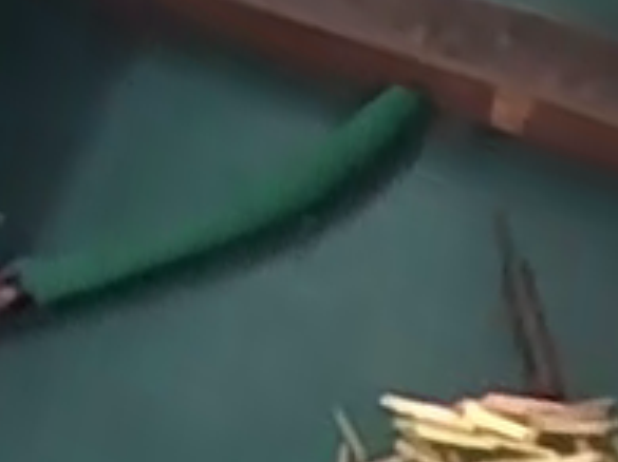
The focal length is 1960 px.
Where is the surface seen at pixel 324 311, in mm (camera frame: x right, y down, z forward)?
(3, 17, 414)

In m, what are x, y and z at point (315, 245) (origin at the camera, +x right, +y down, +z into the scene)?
(0.001, 0.003, 0.432)

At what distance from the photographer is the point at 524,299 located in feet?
1.33

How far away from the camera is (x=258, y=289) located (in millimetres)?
420

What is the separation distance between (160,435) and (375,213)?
77 millimetres

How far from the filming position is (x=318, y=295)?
41.7cm

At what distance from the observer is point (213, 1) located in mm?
467

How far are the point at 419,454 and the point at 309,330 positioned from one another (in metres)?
0.04

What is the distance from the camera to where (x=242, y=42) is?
0.47 m

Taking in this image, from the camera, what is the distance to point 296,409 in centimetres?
39.6

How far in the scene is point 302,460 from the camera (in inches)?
15.17

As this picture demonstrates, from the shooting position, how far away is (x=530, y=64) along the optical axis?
43.9 cm

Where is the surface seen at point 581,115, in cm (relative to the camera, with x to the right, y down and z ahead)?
(6.0, -2.6, 43.3)

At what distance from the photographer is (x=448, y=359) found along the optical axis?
15.91 inches
